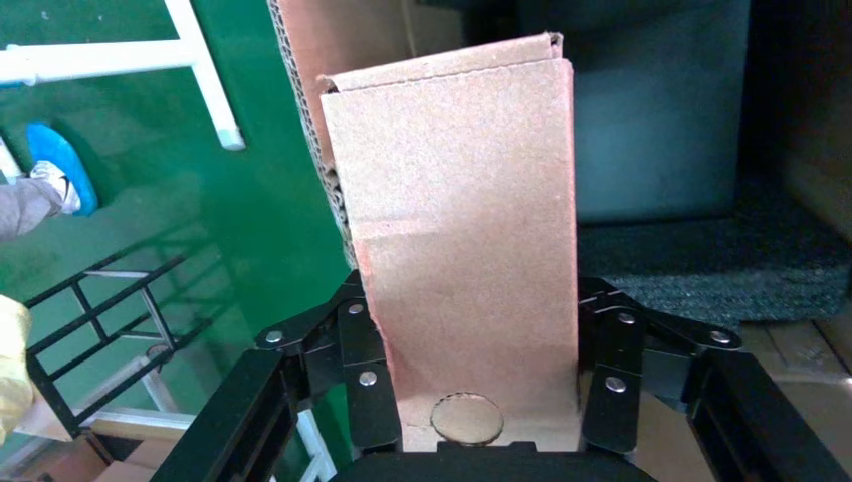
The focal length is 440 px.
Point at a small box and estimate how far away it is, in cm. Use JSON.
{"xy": [463, 252], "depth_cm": 11.0}
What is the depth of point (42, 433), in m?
1.18
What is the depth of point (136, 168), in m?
1.40
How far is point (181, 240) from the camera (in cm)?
150.6
